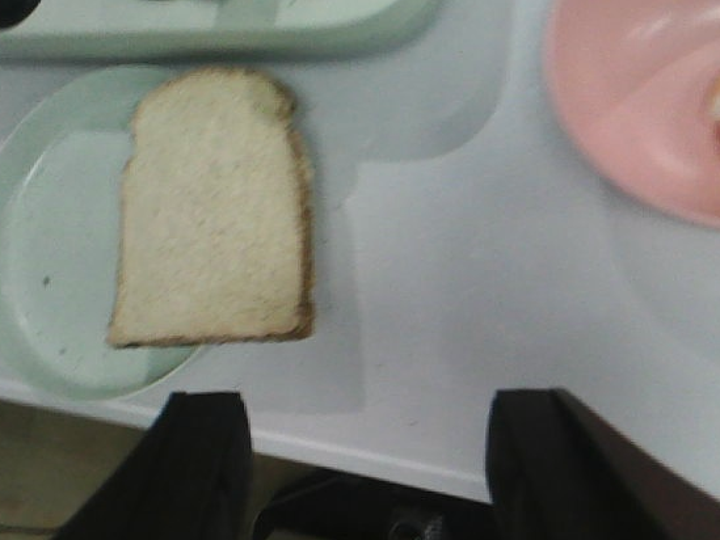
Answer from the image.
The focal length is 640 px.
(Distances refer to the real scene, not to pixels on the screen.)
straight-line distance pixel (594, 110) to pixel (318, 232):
13.8 centimeters.
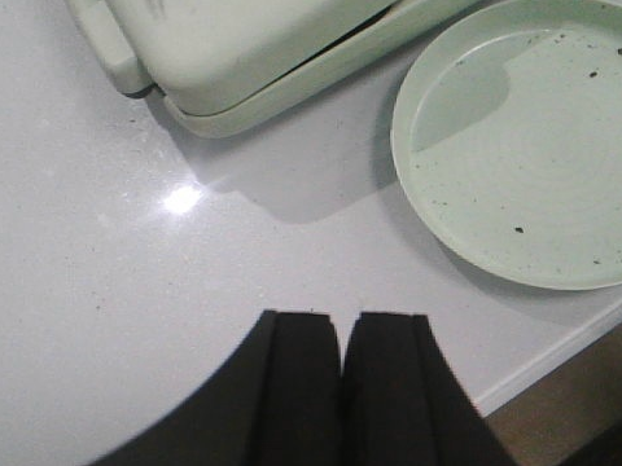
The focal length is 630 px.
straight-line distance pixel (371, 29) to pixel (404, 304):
15.3 centimeters.
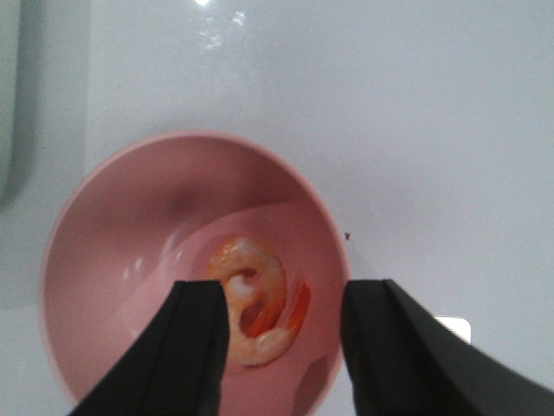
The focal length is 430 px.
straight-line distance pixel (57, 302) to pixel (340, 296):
12.7 centimeters.
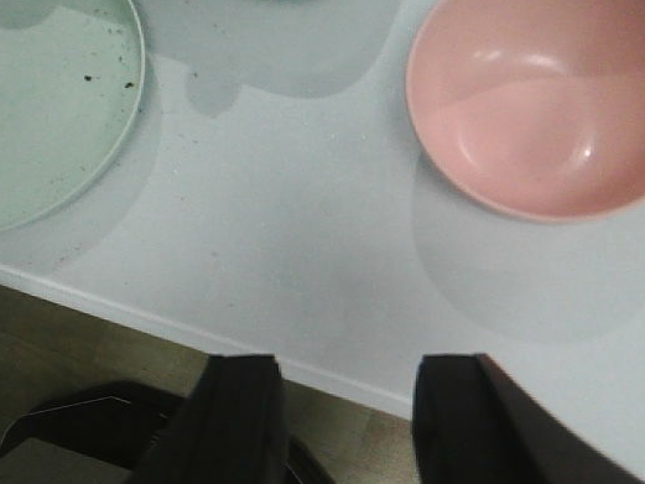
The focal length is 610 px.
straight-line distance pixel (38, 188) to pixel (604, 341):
31.0 centimeters.
